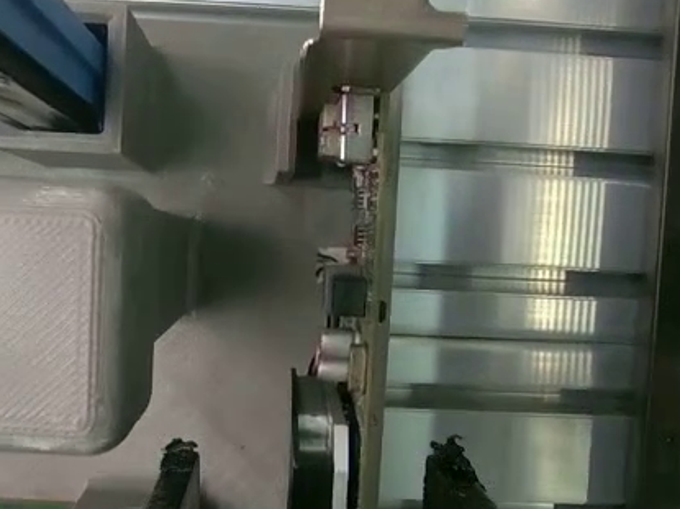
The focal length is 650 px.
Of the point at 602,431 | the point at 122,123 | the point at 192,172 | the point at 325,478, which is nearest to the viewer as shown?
the point at 325,478

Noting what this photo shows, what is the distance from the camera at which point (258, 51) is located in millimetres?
204

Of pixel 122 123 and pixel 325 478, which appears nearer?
pixel 325 478

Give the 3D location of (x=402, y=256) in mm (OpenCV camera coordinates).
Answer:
(20, 1, 215)

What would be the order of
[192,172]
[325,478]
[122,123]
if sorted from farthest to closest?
[192,172] → [122,123] → [325,478]

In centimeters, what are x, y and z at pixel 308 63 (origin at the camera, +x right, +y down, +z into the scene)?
(-0.5, -3.0, 10.1)

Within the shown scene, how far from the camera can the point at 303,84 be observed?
0.120 m

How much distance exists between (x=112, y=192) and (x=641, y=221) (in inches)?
7.88

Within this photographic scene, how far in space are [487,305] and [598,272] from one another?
0.128ft

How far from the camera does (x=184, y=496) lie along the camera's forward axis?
0.118 m

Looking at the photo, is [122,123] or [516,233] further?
[516,233]

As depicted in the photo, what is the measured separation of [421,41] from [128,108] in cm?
10.2

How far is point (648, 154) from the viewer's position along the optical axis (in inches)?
8.74

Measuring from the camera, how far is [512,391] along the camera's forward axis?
22.0 centimetres

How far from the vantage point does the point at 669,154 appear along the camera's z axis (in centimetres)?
20.6

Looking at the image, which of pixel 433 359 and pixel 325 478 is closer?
pixel 325 478

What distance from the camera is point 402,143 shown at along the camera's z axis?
214 millimetres

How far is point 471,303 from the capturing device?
8.59 inches

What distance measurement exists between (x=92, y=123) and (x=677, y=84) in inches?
6.79

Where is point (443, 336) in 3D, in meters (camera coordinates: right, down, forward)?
(0.034, 0.027, 0.217)

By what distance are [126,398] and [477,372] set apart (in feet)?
0.552

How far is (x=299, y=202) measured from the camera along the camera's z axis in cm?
20.5

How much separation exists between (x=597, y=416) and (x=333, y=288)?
0.431 feet
